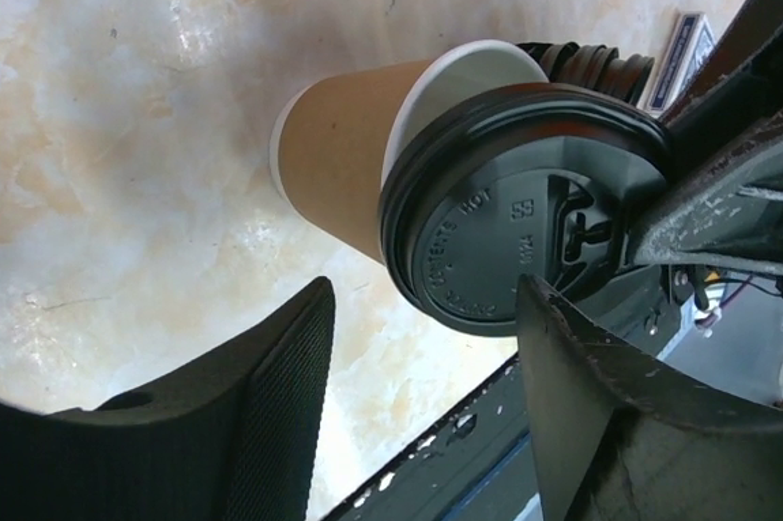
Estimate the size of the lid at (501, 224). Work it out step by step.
Real size ≈ 7.9 cm
Opposite edges: (445, 323), (579, 89)
Apparent size = sqrt((579 - 445)^2 + (323 - 89)^2) = 270 px
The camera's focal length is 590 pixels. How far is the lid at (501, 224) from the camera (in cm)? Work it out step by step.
Distance = focal length * real size / apparent size = 590 * 7.9 / 270 = 17.3 cm
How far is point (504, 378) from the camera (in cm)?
38.3
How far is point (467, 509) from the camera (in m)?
0.375
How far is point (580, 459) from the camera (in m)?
0.085
